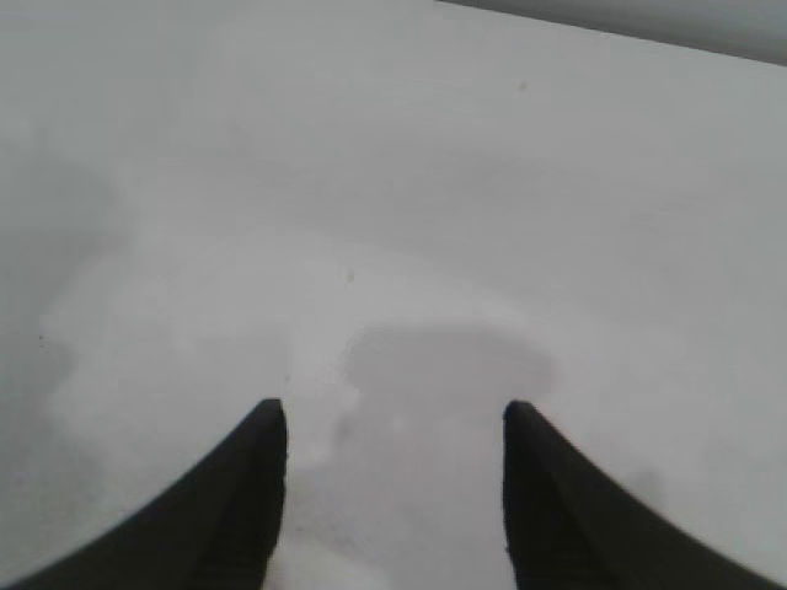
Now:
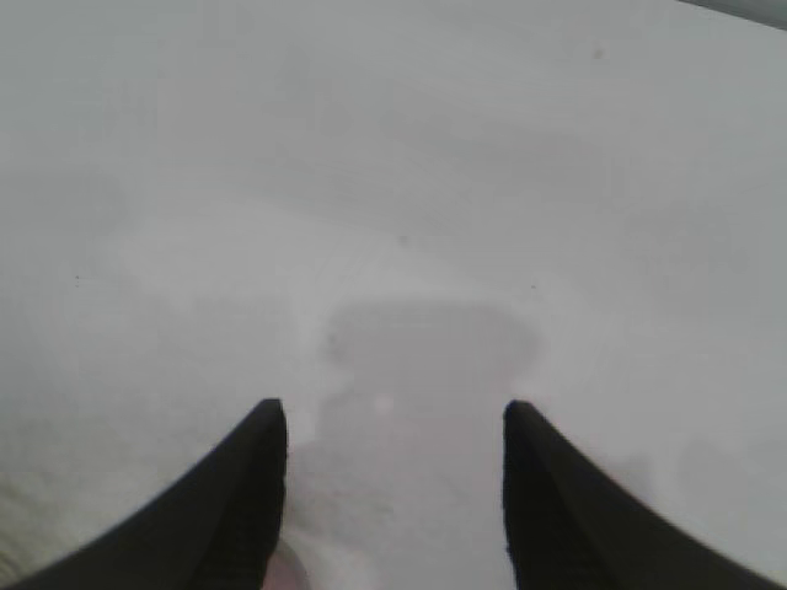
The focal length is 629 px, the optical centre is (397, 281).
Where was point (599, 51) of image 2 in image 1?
[519, 84]
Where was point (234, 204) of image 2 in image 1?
[184, 262]
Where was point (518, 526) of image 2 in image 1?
on the gripper
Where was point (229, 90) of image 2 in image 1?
[173, 155]
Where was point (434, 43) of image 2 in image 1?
[364, 93]
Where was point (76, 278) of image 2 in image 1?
[38, 347]
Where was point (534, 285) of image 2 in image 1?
[474, 312]
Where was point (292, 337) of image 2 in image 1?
[246, 384]
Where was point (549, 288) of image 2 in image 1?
[488, 313]
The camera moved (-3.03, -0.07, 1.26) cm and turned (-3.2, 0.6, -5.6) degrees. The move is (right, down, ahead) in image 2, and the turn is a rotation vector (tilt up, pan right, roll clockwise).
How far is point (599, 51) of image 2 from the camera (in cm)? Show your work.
In image 1: (519, 84)
Lens distortion: small
Corrected for the turn = (519, 84) rotated by (3.2, -0.6, 5.6) degrees = (535, 58)
Shift in x = 535 - 599 = -64 px
Pixels from centre = 535 - 397 = 138 px
Depth = (focal length * move right - pixels from centre * move ahead) / shift = (629 * (-3.03) - 138 * 1.26) / (-64) = (-1905.87 - 173.88) / (-64) = -2079.75 / (-64) = 32.5 cm
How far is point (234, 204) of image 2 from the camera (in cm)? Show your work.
In image 1: (184, 262)
Lens distortion: small
Corrected for the turn = (184, 262) rotated by (3.2, -0.6, 5.6) degrees = (180, 205)
Shift in x = 180 - 234 = -54 px
Pixels from centre = 180 - 397 = -217 px
Depth = (focal length * move right - pixels from centre * move ahead) / shift = (629 * (-3.03) - (-217) * 1.26) / (-54) = (-1905.87 - (-273.42)) / (-54) = -1632.45 / (-54) = 30.2 cm
